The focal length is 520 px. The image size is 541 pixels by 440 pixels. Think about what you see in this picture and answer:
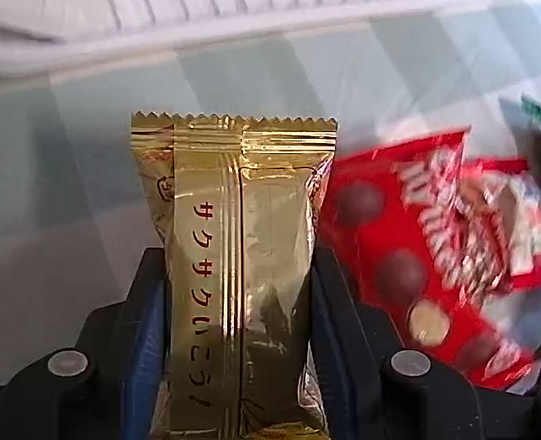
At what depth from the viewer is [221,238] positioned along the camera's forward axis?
107 millimetres

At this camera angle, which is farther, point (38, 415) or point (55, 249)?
point (55, 249)

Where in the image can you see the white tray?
(219, 15)

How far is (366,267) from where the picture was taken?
18.8 centimetres

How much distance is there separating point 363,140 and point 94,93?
13.2 centimetres

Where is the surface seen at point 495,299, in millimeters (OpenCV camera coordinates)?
(120, 46, 258)

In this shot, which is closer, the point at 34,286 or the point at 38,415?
the point at 38,415

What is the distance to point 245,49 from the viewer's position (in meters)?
0.24

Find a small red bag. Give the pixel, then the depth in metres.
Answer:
(511, 225), 0.256 metres

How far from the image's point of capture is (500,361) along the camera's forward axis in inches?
6.84

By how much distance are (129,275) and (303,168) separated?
0.343 ft

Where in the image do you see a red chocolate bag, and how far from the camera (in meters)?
(410, 267), 0.183 meters

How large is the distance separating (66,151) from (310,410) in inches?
5.74

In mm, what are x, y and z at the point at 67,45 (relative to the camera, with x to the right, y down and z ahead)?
(-75, -63, 174)

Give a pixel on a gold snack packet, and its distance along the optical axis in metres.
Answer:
(236, 267), 0.106 metres

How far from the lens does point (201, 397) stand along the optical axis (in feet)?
0.34

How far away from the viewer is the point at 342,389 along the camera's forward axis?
8.0cm

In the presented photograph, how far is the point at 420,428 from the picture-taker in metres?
0.07

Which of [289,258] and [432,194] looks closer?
[289,258]

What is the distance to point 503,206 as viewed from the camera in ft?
0.85
